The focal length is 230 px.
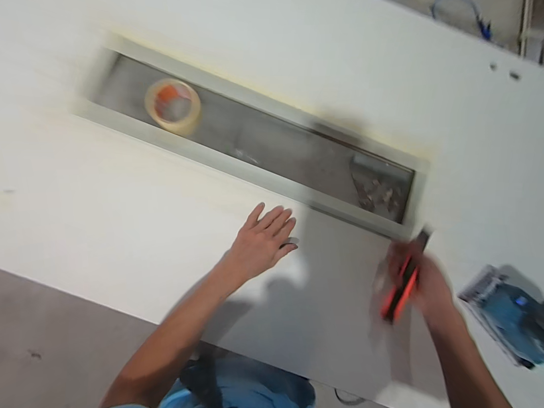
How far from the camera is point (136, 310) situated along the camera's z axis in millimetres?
483

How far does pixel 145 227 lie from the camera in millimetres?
515

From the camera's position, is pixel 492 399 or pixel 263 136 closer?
pixel 492 399

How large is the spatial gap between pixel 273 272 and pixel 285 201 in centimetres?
14.7

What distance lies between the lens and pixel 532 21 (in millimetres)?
1605

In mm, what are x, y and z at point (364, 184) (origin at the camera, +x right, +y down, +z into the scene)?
(549, -117, 1373)

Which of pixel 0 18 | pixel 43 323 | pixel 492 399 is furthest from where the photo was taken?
pixel 43 323

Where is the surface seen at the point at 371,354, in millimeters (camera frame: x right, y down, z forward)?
(202, 307, 470)

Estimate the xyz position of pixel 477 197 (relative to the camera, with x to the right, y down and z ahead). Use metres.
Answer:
(0.534, -0.018, 0.600)

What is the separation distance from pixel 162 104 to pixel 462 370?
0.702 metres

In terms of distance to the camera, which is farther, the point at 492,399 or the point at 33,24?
the point at 33,24

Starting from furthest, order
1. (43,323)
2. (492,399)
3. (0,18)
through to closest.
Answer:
(43,323) > (0,18) > (492,399)

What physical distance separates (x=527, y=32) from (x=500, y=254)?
83.68 inches

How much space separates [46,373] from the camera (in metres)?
1.287

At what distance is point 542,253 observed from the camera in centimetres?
41.9

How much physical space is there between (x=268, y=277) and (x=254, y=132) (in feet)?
3.304

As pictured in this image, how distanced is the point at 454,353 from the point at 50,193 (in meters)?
0.761

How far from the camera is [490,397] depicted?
0.324m

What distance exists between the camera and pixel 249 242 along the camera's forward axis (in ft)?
1.324

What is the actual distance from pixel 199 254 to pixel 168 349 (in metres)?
0.218

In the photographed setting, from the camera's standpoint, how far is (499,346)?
498 mm

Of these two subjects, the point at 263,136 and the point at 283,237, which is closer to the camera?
the point at 283,237

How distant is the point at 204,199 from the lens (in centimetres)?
52.2
